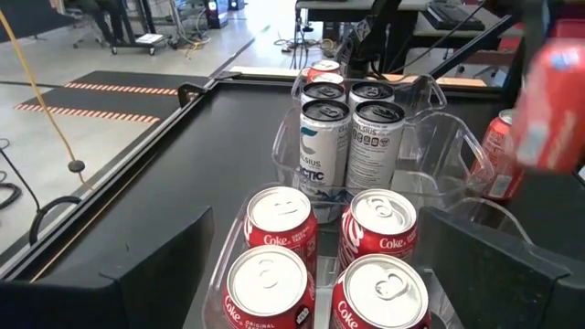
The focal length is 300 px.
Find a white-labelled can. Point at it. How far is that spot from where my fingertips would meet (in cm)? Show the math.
Where the fingertips would meet: at (322, 219), depth ≈ 11.0 cm
White-labelled can: at (378, 115), depth ≈ 31.7 cm
Ahead = object depth − fingertip depth = 31.7 − 11.0 = 20.7 cm
Right of the fingertips ≈ 7.9 cm
Down from the fingertips ≈ -7.5 cm
Distance = √(ahead² + right² + down²) = √(20.7² + 7.9² + (-7.5)²) = 23.4 cm
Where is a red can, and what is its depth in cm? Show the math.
Position in the image: (281, 219)
Edges: (244, 230), (316, 232)
Span in the image = √((316 − 244)² + (232 − 230)²) = 72 px
Actual span ≈ 6.0 cm
Depth = focal length × actual span / span in the image = 300 × 6.0 / 72 = 25.0 cm
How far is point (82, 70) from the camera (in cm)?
368.8
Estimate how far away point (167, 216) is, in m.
0.426
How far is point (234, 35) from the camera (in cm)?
491.7
